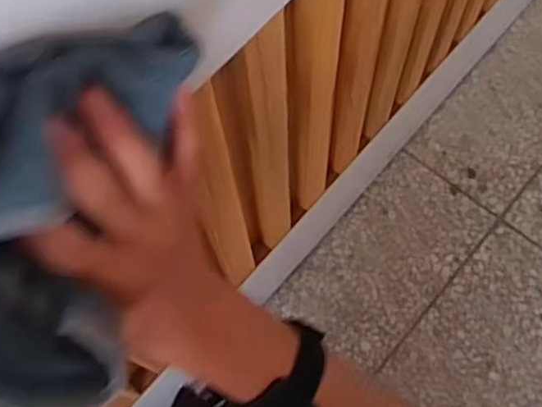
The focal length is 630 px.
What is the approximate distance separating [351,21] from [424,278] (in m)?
0.580

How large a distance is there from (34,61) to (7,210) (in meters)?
0.054

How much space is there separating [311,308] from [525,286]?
1.055ft

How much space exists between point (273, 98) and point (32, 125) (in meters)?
0.271

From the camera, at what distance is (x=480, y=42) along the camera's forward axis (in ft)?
3.718

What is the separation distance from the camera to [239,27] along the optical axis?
0.341 meters

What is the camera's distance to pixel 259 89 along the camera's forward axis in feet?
1.406

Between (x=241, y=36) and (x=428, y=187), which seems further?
(x=428, y=187)

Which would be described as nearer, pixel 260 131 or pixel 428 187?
pixel 260 131

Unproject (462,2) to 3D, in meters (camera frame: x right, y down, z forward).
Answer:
(0.230, -0.243, 0.756)

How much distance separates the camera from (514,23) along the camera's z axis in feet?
3.836

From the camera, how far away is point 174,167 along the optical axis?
31.2 centimetres

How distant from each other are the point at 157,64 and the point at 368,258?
795 mm

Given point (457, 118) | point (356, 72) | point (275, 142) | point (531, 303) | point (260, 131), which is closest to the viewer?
point (260, 131)

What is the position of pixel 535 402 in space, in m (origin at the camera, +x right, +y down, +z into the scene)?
(0.366, 0.273, 0.936)

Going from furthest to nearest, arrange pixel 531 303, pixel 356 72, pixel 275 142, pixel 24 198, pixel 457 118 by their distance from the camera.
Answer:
pixel 457 118
pixel 531 303
pixel 356 72
pixel 275 142
pixel 24 198

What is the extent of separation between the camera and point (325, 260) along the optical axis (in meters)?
1.008

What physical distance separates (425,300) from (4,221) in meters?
0.861

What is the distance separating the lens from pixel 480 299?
0.986 m

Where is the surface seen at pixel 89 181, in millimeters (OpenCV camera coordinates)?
(-75, -9, 256)

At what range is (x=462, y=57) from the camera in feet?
3.664

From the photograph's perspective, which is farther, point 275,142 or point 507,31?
point 507,31

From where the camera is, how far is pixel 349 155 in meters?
0.797
